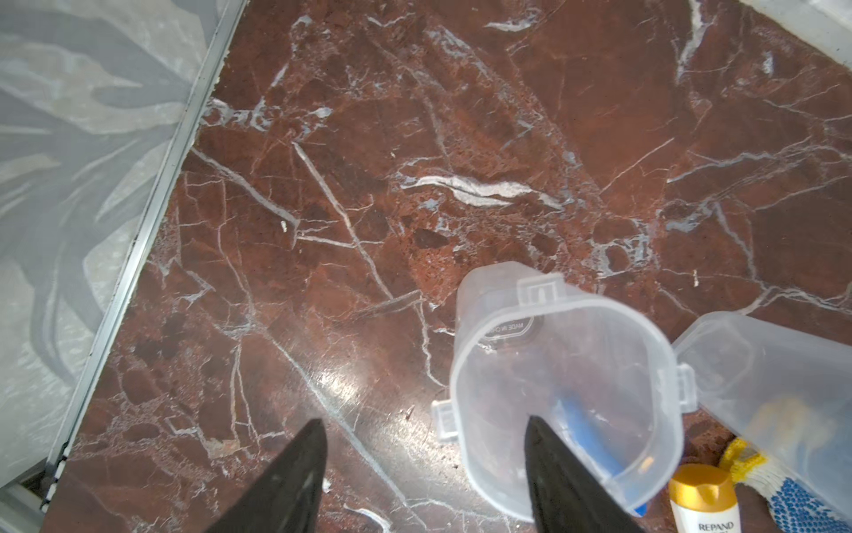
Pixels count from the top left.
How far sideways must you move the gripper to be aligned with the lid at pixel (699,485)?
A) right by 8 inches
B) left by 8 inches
A) right by 8 inches
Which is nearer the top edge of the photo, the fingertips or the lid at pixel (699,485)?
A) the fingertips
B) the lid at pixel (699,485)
A) the fingertips
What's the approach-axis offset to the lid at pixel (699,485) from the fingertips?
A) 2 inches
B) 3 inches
B) 3 inches
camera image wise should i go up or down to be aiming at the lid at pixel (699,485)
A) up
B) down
B) down
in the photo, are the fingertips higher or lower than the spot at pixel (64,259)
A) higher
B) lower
B) lower
